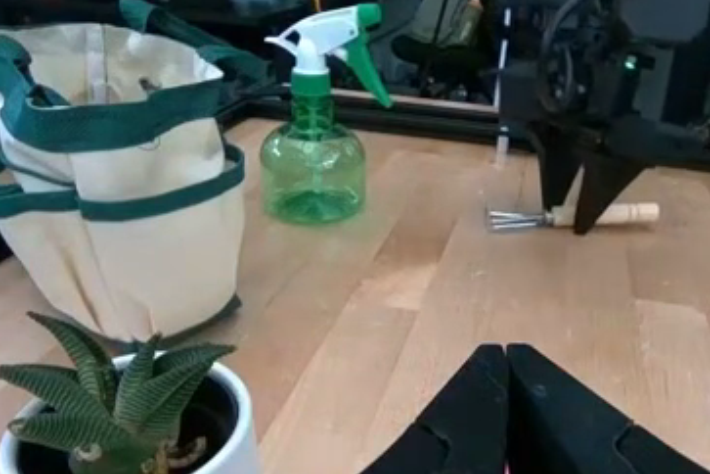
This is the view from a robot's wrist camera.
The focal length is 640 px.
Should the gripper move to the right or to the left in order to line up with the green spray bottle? left
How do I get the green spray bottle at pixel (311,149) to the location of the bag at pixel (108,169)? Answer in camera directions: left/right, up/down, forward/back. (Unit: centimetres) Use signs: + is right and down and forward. (-3.5, +4.9, -23.8)
